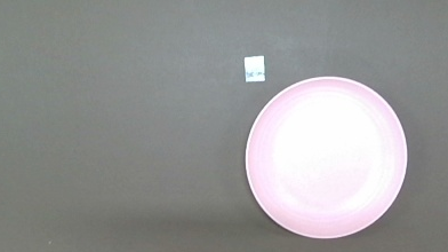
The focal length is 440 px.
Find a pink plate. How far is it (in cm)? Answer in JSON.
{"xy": [326, 149], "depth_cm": 56.0}
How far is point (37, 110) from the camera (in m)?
0.563
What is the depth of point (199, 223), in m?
0.580
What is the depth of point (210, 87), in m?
0.557
